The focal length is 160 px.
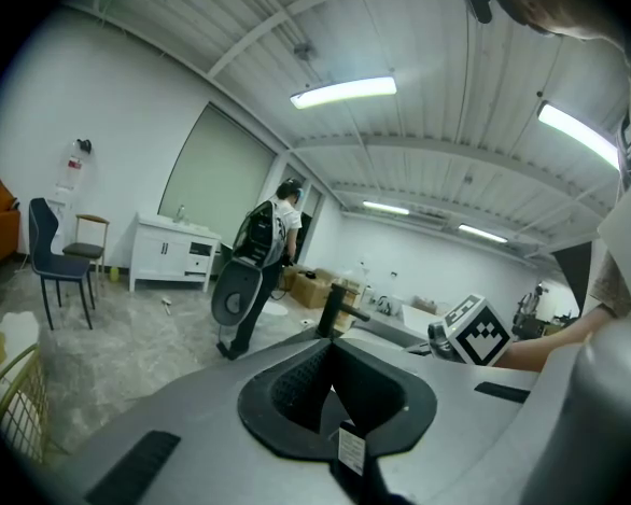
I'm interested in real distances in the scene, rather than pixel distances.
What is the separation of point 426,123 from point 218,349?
3.233 meters

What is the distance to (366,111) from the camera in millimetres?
1676

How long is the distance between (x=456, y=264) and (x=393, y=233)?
200.2 centimetres

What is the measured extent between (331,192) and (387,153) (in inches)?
90.31

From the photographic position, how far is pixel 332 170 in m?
3.610

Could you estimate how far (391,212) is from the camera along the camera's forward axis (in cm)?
433.6

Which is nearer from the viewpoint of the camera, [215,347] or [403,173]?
[215,347]

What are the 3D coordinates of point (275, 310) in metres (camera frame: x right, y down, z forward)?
(-0.600, 0.850, 2.286)

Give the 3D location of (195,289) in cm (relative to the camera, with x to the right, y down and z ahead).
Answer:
(-163.9, 47.8, 193.6)

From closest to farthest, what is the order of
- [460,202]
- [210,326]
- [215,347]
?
[215,347] < [210,326] < [460,202]

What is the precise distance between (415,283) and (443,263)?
0.982m

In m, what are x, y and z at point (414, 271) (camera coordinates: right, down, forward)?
(2.762, 0.530, 4.095)

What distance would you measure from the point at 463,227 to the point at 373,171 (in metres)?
2.320

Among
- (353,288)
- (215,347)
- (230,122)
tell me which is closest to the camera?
(353,288)

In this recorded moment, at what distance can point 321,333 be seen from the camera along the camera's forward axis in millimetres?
512

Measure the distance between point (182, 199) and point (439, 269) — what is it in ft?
18.762

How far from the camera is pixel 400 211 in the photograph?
3.621m

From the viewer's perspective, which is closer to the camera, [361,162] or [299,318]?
[299,318]

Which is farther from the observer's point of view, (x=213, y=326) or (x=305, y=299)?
(x=305, y=299)

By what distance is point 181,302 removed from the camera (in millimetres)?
1526

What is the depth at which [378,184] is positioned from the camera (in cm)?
315.1

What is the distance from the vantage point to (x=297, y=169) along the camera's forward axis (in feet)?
11.270

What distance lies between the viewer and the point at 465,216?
257.1 cm
